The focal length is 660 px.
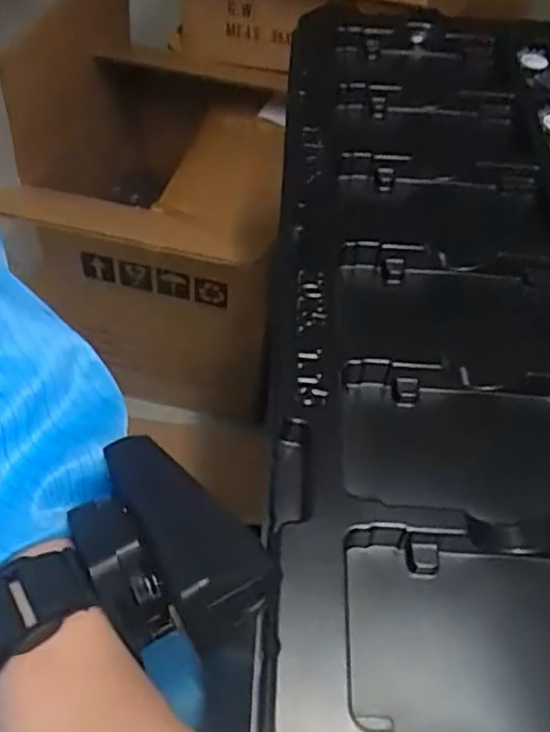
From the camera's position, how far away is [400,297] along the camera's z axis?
1.228 feet

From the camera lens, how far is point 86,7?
2.920ft

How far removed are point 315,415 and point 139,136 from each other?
0.957 metres

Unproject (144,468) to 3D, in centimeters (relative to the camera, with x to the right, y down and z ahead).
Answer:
(-4.3, 3.4, 22.2)

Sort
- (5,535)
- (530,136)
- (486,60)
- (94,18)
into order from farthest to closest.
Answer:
(94,18) > (486,60) > (530,136) > (5,535)

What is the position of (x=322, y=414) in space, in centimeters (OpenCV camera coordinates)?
(2.2, 2.2, 30.0)

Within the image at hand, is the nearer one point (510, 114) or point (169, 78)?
point (510, 114)

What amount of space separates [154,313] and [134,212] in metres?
0.199

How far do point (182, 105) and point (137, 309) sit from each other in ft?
1.178

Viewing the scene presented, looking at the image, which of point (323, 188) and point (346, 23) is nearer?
point (323, 188)

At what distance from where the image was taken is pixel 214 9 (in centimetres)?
105.7

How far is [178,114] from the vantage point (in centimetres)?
110.5

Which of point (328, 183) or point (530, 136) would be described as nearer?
point (328, 183)

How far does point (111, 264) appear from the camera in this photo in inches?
37.19

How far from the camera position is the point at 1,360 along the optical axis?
0.243m

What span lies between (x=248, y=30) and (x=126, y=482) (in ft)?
3.346

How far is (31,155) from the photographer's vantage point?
3.595ft

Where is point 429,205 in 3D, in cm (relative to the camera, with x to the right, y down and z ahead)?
(10.0, -10.4, 42.6)

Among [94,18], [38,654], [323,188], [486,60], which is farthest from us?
[94,18]

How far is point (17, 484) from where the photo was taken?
221mm

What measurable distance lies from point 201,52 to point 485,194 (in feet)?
2.811

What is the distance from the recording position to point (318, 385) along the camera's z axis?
30.7 centimetres
